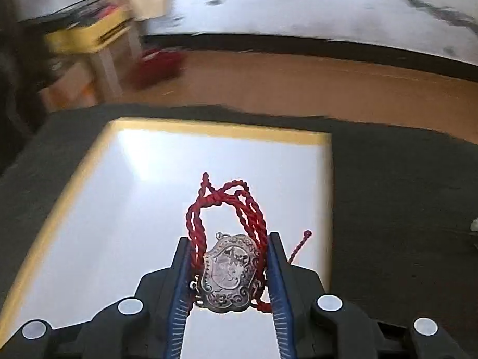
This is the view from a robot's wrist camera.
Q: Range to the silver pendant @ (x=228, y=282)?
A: roughly 11 cm
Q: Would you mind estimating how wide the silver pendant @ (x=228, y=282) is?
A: roughly 2 cm
